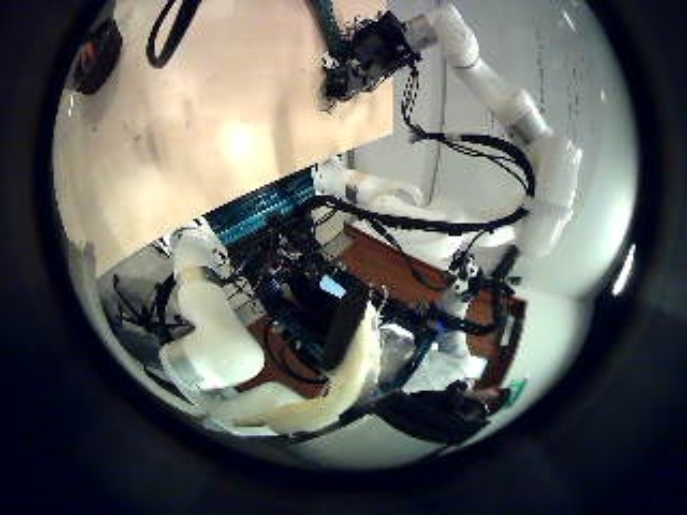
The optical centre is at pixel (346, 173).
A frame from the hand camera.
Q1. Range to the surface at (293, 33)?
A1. about 11.4 inches

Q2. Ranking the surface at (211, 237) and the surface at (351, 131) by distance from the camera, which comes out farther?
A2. the surface at (351, 131)

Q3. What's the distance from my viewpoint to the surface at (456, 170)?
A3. about 38.9 inches

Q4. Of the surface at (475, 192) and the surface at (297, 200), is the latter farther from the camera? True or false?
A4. false

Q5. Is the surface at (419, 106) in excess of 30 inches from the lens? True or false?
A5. true

